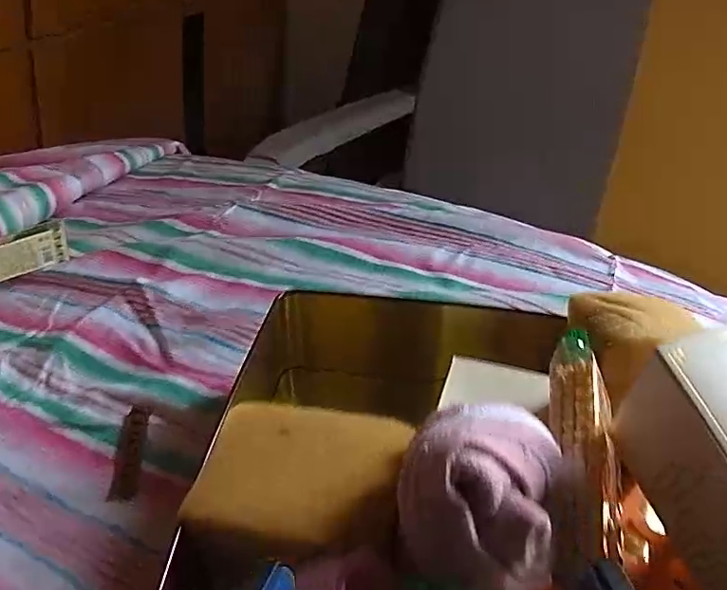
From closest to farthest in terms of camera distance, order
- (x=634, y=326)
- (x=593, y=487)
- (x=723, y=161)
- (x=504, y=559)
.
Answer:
(x=504, y=559), (x=593, y=487), (x=634, y=326), (x=723, y=161)

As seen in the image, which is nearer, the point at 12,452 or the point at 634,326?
the point at 634,326

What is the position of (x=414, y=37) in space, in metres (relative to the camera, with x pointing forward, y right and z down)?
(1.096, 0.086, -0.525)

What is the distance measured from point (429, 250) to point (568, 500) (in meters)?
0.316

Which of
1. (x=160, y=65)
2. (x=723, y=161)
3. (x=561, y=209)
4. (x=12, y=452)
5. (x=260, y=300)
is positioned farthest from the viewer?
(x=160, y=65)

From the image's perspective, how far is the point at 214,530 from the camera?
0.173 meters

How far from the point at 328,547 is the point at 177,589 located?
5.4cm

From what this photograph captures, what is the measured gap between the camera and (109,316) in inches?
14.91

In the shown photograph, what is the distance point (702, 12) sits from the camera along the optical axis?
2.603 feet

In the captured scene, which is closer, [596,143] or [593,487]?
[593,487]

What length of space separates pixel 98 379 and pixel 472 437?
0.260 meters

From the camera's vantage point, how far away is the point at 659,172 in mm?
883

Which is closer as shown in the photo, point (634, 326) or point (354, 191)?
point (634, 326)

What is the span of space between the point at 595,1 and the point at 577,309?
2.799 feet

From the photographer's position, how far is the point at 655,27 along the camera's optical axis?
83.5cm

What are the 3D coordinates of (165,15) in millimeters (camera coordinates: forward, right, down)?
(1050, -409, -584)

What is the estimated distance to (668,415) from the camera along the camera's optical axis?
150 mm

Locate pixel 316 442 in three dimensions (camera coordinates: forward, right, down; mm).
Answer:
(208, -18, 53)

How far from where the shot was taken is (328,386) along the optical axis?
314 mm

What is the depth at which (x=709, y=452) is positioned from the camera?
0.440ft

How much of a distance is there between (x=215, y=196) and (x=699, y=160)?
0.761 meters

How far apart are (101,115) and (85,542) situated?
0.969 meters

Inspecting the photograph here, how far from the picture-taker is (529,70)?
37.55 inches
